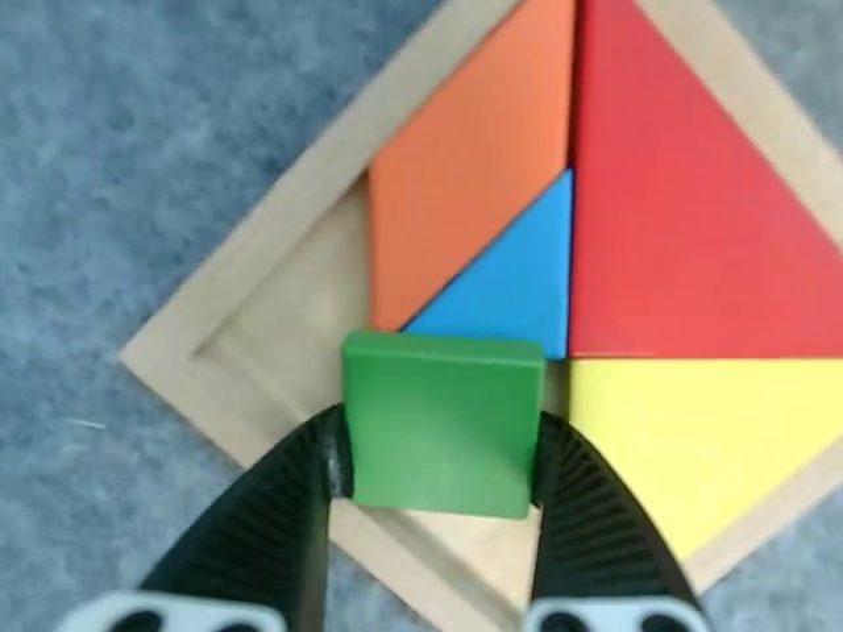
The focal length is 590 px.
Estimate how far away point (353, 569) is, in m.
0.13
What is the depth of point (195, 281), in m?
0.11
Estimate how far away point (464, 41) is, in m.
0.10
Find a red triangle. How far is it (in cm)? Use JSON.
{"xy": [704, 262], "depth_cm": 10.9}
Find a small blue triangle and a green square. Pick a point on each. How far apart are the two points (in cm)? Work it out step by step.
Small blue triangle: at (510, 292), depth: about 11.0 cm
Green square: at (443, 411), depth: about 10.8 cm
Difference in the image plane: about 2.5 cm
Depth difference = 11.0 - 10.8 = 0.2 cm
Straight-line distance = sqrt(difference in the image plane^2 + depth difference^2) = sqrt(2.5^2 + 0.2^2) = 2.5 cm
